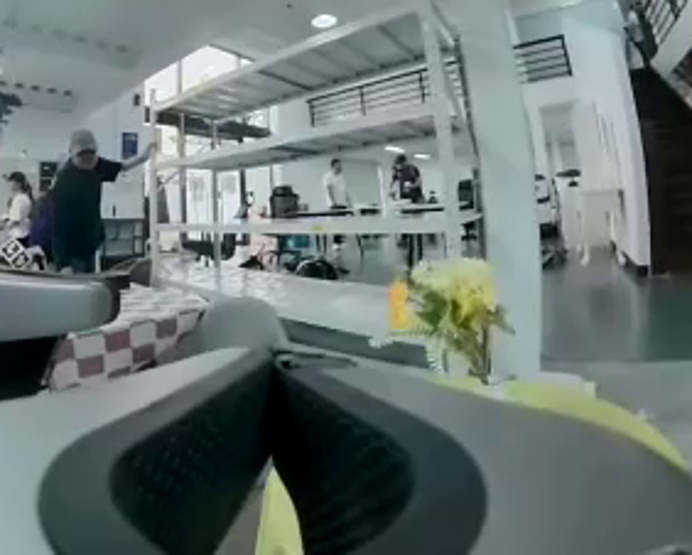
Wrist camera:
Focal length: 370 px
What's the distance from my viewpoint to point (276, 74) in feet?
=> 6.0 feet.
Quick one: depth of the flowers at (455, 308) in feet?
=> 1.8 feet.
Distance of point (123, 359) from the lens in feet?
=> 3.6 feet.
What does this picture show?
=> A gripper's grey fingers fill the foreground of a bright indoor workspace with white metal shelves, a bunch of yellow flowers and several people in the background.
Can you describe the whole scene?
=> The view is of a large, bright room with white walls, a white pillar and an empty-looking white metal shelving unit. Yellow flowers stand near the pillar, and a checked cloth lies to the left. A person in a dark top and a cap stands by the shelves, with other people further back.
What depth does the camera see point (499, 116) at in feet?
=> 5.2 feet.
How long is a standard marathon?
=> A standard marathon is about 42.2 kilometres long.
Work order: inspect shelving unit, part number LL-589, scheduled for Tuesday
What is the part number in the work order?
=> LL-589
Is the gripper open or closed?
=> The gripper looks closed or nearly closed, as its fingers come together at their tips.
